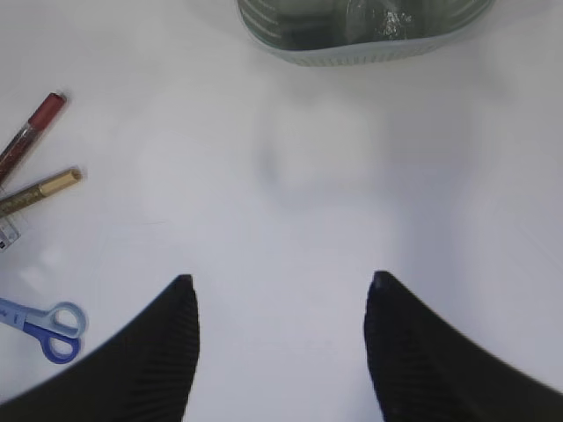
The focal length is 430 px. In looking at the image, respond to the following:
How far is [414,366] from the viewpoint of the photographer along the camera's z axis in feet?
0.279

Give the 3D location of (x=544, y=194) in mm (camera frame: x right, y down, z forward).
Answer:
(188, 0, 314)

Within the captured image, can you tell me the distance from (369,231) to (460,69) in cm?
13.7

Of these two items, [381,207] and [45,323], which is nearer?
[381,207]

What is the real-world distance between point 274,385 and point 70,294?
0.194 meters

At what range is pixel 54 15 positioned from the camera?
368 millimetres

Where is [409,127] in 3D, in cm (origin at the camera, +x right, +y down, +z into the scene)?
(9.5, -5.0, 32.6)

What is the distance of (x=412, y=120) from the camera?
326mm

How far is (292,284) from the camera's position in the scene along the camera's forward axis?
0.349 metres

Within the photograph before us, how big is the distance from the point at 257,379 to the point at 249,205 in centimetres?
14.5

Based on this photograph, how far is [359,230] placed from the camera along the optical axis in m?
0.337

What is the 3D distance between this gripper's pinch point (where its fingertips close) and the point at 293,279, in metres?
0.231

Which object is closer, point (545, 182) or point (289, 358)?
point (545, 182)

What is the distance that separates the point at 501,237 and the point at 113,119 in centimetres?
32.2

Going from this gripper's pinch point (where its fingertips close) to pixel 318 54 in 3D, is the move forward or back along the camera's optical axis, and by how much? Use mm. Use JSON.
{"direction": "forward", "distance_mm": 127}

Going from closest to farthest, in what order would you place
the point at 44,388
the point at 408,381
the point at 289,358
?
the point at 44,388
the point at 408,381
the point at 289,358

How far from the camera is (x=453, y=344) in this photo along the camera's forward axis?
82mm

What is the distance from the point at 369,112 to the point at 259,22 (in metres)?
0.105

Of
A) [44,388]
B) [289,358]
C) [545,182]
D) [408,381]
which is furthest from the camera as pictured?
[289,358]

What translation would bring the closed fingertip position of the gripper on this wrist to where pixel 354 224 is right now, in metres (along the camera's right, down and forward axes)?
(0.057, -0.002, 0.217)

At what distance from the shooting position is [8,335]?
15.58 inches

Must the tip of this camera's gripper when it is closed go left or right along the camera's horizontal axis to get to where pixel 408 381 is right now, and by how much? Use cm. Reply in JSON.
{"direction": "right", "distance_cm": 2.7}

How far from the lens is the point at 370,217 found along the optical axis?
33.5cm

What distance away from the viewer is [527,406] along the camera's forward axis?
0.062 m

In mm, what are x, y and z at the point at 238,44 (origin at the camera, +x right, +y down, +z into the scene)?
(-35, -119, 344)

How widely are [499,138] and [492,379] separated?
0.931 feet

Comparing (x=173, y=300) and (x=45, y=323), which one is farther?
(x=45, y=323)
